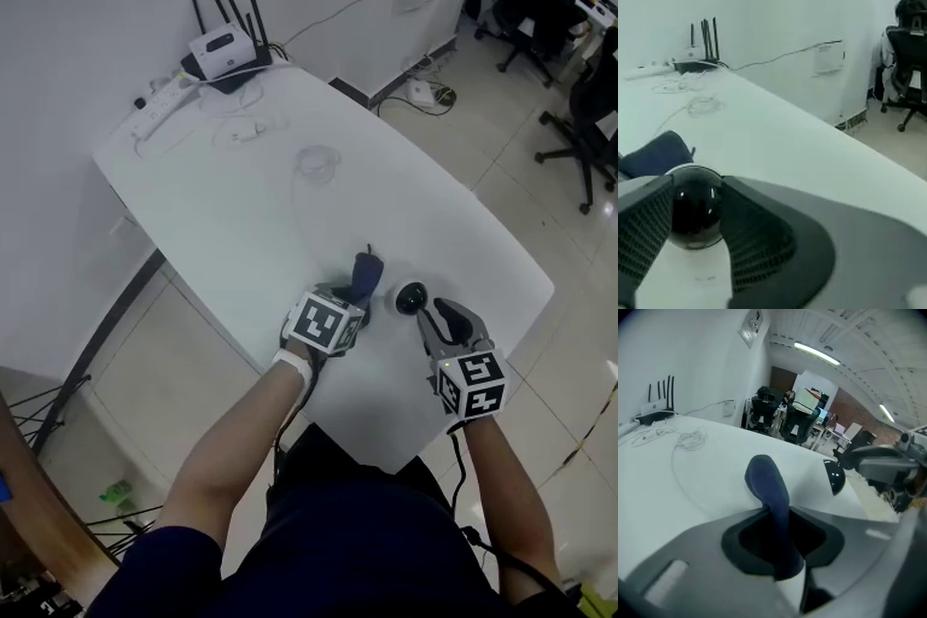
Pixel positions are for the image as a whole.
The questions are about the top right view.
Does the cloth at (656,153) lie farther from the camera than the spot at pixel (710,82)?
no
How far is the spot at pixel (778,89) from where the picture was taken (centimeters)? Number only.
111.0
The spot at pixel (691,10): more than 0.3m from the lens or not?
yes
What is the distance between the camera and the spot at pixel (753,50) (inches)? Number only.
36.5
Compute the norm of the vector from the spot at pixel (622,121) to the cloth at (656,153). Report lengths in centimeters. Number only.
31.7
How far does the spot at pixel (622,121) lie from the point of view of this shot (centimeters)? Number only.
38.4
